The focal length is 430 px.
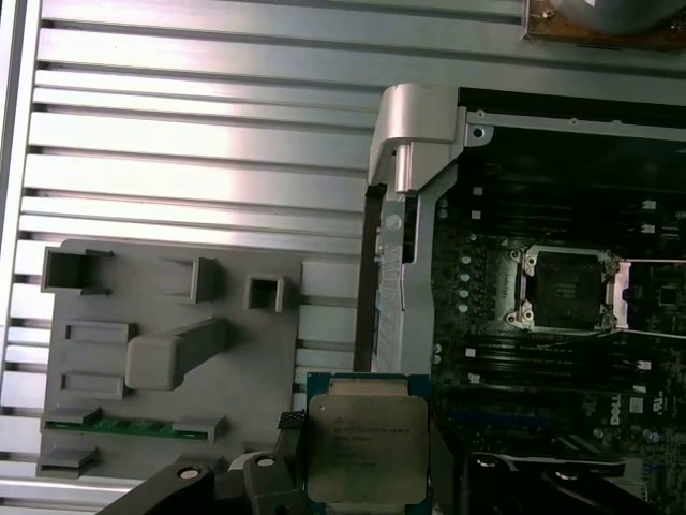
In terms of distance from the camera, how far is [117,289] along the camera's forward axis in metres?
0.38

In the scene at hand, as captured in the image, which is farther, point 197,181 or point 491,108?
point 197,181

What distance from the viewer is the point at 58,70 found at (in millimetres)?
395

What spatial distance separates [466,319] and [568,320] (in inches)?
3.49

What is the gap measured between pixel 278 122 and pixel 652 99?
354mm

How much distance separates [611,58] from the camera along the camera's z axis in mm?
400

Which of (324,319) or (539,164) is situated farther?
(324,319)

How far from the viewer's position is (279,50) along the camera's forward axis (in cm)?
39.7

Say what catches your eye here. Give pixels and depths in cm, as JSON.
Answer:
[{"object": "grey tray", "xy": [162, 355], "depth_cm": 23.9}]

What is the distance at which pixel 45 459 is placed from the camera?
350 millimetres

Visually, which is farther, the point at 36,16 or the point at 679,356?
the point at 36,16

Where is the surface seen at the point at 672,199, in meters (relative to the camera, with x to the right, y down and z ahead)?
(0.293, -0.056, 0.372)

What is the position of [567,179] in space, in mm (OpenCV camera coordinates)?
(188, -68, 350)

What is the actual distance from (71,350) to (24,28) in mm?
304

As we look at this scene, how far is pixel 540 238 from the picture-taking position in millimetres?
368

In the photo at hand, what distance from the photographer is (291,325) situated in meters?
0.38

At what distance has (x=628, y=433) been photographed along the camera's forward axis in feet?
1.20

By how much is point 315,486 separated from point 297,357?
0.24 meters
